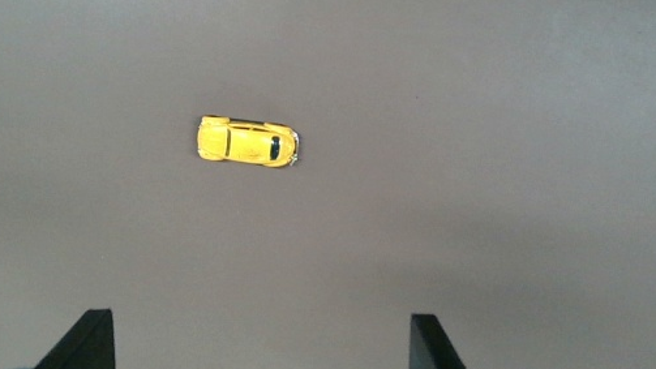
Relative to the jaws and in their own frame, the yellow beetle car is 2.5 inches left, 0.7 inches up and 14.7 inches forward.
